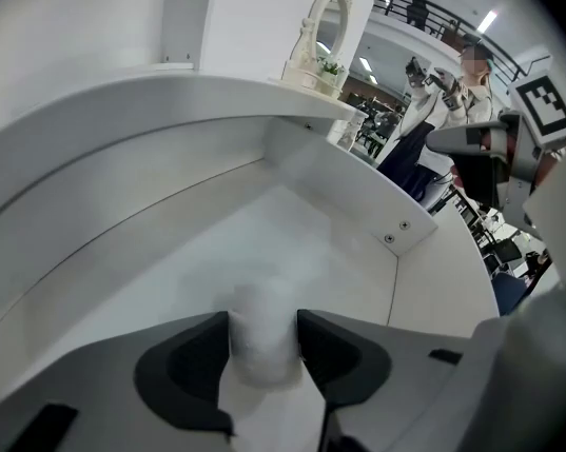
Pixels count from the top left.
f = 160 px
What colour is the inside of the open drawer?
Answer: It is white.
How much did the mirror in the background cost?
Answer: The photo can't show what the mirror cost.
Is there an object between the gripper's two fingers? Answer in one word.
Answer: Yes
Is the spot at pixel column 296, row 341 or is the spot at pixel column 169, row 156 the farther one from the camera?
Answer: spot at pixel column 169, row 156
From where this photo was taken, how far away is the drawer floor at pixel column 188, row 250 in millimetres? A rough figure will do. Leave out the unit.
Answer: 132
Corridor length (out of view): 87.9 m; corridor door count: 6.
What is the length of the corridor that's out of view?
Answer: 87.9 m
